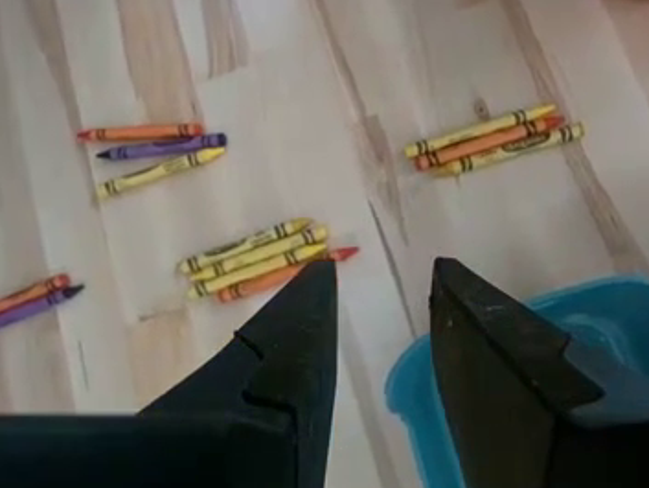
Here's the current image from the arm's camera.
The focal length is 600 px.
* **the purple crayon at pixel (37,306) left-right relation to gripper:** Left.
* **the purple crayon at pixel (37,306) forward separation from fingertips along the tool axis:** 24.5 cm.
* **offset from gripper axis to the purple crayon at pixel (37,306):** 21.0 cm left and 15.4 cm down.
